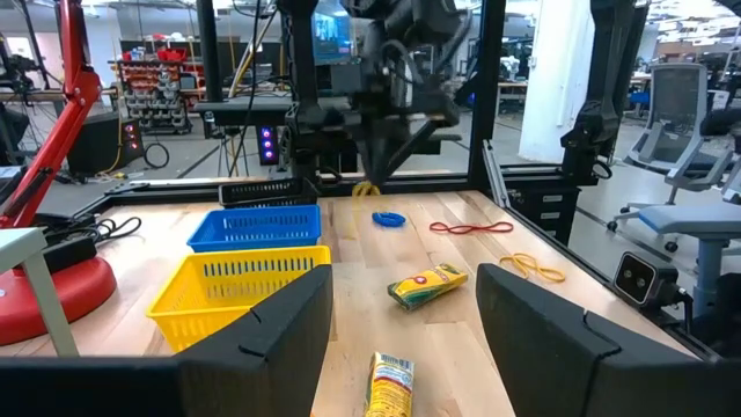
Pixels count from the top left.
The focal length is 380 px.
- Does the TCP fall short of the yellow packet @ (391, 370) after 5 centimetres along its heading?
[A] No [B] Yes
- [B] Yes
